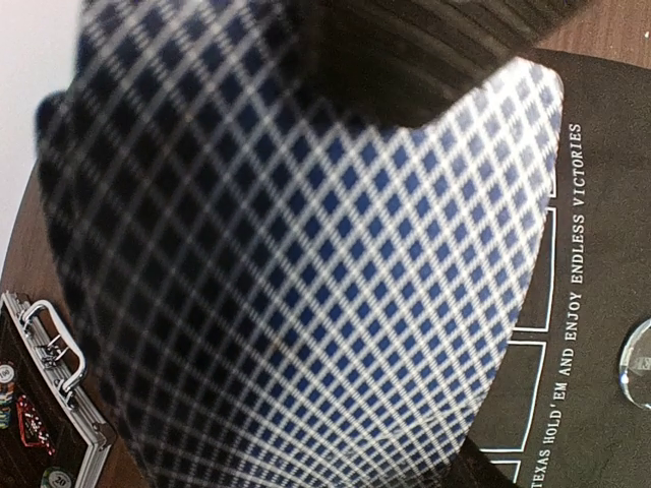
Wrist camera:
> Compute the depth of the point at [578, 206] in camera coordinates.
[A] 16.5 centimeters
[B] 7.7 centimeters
A
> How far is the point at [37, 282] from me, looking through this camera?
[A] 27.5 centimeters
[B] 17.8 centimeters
A
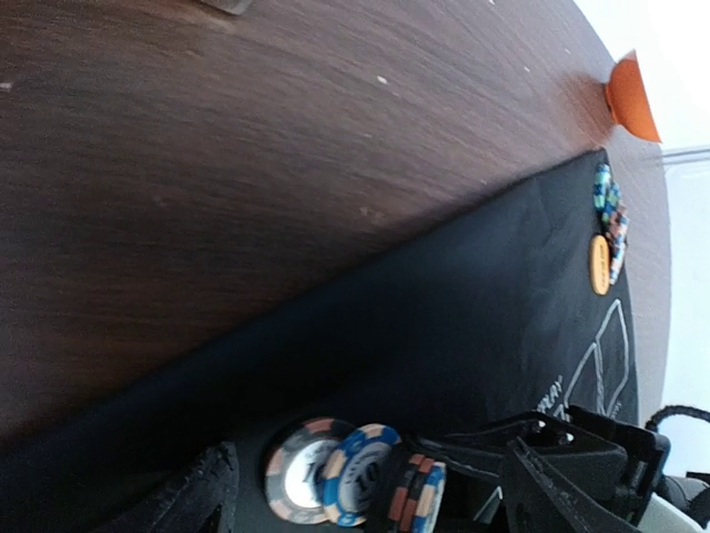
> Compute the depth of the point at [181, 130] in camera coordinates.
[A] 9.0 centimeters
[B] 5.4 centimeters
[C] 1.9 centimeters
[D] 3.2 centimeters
A
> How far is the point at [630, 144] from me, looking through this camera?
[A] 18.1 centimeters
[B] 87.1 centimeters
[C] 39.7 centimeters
C
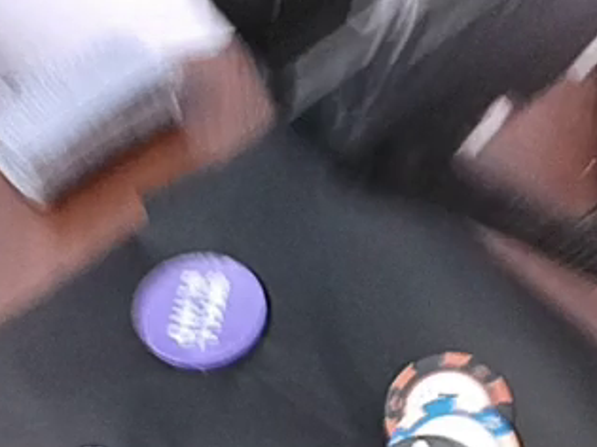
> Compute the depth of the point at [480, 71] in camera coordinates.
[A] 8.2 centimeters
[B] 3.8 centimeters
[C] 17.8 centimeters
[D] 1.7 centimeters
A
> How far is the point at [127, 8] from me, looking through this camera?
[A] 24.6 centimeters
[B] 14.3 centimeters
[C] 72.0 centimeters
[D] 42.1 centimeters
D
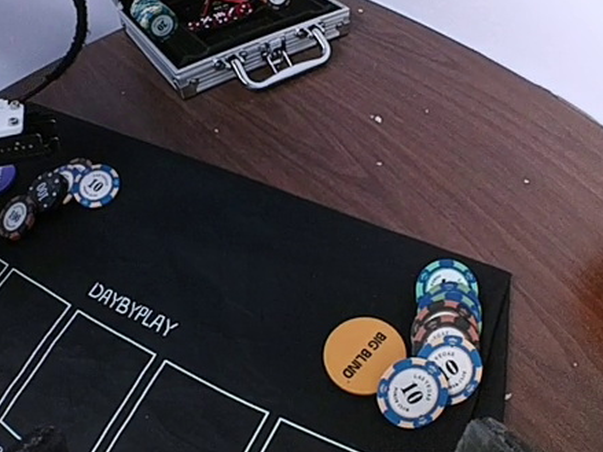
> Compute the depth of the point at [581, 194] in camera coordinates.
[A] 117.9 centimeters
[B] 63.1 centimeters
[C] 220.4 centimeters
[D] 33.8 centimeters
D
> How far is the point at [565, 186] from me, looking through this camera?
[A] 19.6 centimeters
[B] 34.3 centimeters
B
